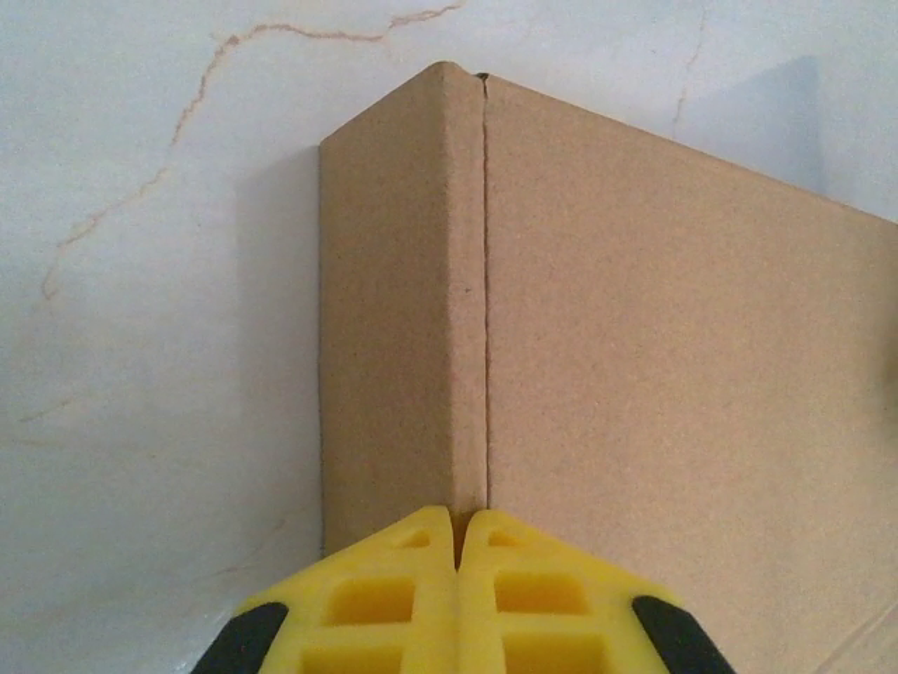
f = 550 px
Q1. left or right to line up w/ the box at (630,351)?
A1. Right, I think.

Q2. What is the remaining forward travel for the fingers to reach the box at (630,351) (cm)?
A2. 3.6 cm along the approach axis.

